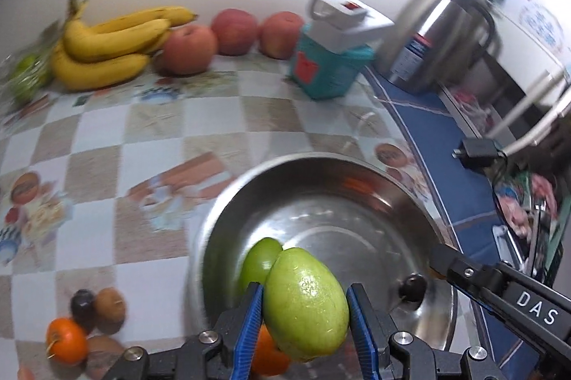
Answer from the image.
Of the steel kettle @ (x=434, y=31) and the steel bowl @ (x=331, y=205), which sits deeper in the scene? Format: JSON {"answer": "steel kettle"}
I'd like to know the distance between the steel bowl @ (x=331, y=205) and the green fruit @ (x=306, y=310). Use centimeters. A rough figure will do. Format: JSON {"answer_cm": 16}
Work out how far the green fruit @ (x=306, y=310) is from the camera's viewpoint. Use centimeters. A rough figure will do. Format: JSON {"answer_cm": 10}
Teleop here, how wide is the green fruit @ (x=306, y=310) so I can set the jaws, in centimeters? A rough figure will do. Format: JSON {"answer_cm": 4}
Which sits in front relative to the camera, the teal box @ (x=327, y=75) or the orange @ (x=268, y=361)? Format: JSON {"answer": "orange"}
